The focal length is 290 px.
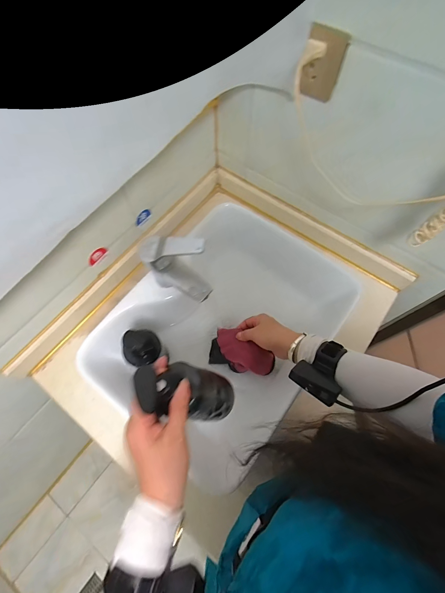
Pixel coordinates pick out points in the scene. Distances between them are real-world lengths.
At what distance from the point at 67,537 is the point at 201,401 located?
1.306m

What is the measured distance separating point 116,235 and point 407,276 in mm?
671

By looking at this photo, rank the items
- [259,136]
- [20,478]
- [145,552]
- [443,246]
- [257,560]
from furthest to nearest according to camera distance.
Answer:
[20,478] > [259,136] > [443,246] > [145,552] > [257,560]

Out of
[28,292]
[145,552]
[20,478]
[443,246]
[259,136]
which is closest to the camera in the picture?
[145,552]

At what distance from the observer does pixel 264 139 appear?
2.114 feet

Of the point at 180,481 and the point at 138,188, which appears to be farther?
the point at 138,188

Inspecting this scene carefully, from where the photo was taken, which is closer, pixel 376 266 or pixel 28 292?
pixel 28 292

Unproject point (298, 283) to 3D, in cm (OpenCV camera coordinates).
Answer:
(16.7, -2.9, 62.6)

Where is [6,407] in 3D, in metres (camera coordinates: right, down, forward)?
(-0.578, 0.299, 0.764)

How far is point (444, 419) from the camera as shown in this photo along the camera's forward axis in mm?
315

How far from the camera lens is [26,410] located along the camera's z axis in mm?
813

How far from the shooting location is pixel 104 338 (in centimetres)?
54.1

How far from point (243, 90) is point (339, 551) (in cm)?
69.0

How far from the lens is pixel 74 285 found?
23.63 inches

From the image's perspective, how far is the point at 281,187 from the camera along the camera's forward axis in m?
0.724

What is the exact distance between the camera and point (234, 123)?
2.136 ft

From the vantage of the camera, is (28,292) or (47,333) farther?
(47,333)

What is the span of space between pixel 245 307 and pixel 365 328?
29.1 cm

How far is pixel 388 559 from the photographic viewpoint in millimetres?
164

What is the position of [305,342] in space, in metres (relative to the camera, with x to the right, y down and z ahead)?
(0.134, 0.074, 0.460)

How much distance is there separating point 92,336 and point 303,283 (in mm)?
440

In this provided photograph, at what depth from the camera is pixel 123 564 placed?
0.269 m

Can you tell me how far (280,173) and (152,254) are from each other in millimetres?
414
